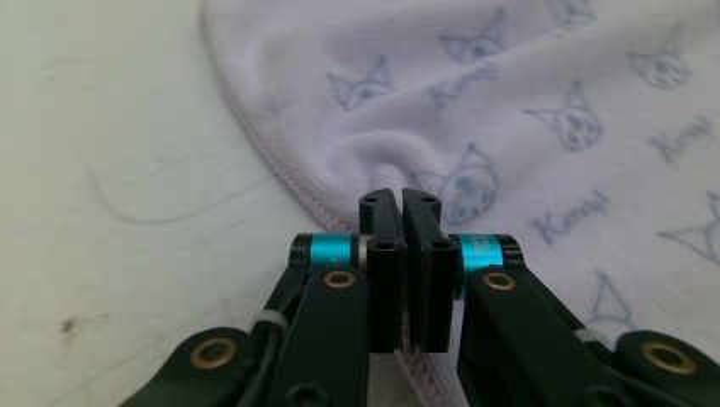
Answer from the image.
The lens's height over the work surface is 0.11 metres.
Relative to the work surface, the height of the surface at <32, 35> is 0.00 metres.
